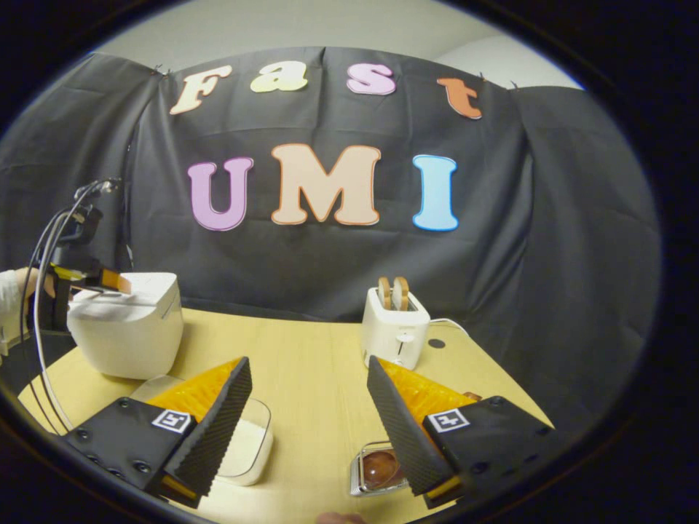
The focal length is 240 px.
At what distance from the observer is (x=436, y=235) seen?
0.773 meters

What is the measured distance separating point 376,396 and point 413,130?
892mm

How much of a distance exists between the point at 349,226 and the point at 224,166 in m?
0.508

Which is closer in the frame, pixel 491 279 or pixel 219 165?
pixel 219 165

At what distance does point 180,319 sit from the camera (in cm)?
45.1

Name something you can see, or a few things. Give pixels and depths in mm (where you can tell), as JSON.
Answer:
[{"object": "white toaster", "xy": [394, 327], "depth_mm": 445}, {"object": "clear chopstick holder", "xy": [366, 473]}]

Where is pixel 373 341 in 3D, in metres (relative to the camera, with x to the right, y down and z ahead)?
(0.056, 0.189, 0.467)

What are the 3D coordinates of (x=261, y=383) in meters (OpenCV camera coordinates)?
(-0.171, 0.285, 0.394)

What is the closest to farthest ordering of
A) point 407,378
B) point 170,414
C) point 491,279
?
point 170,414
point 407,378
point 491,279

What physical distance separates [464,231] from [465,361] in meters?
0.497

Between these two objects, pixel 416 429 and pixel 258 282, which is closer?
pixel 416 429

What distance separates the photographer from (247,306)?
0.799m

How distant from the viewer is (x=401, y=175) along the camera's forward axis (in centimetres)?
73.5

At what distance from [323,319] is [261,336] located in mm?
286

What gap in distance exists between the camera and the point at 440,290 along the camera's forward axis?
80.6cm

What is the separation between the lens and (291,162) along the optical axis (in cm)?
69.5

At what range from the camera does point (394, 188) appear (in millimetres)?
743

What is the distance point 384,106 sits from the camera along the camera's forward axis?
68.3cm
